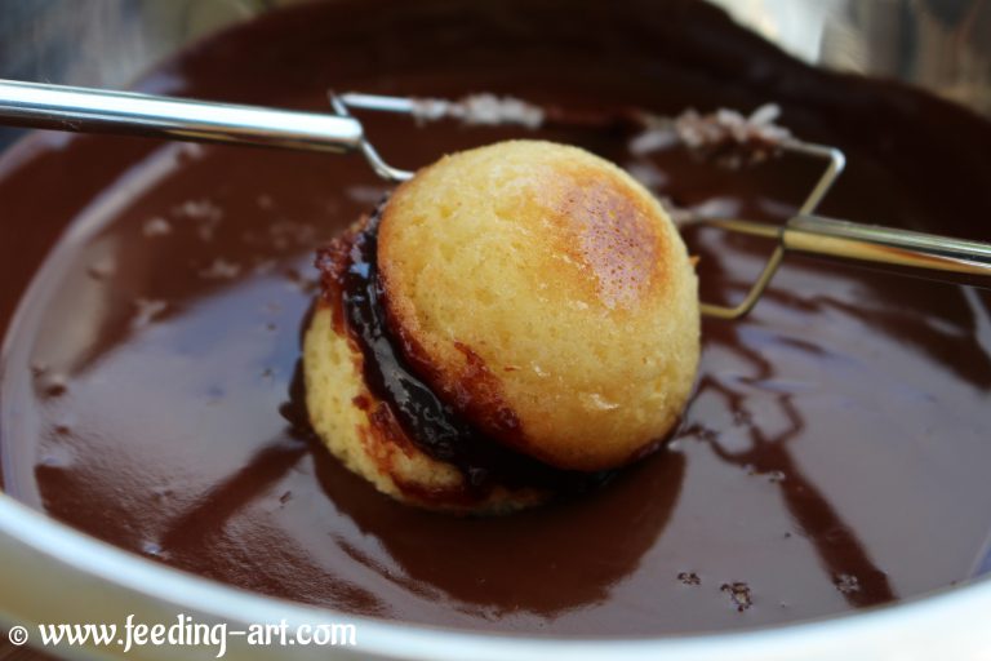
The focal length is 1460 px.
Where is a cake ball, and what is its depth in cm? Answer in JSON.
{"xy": [502, 331], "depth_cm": 16.1}
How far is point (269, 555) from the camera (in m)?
0.17
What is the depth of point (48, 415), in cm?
18.1
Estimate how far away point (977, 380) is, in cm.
19.0
